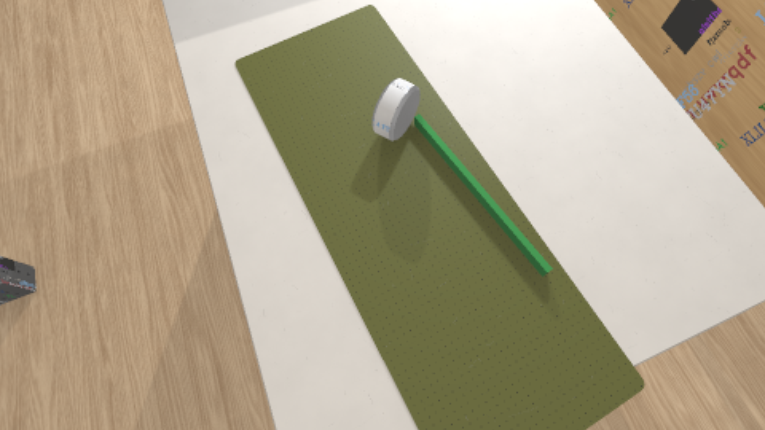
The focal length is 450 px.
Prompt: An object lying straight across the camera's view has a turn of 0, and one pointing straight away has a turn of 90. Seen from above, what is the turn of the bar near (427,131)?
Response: roughly 56 deg

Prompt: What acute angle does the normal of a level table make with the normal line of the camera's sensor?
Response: roughly 21 deg

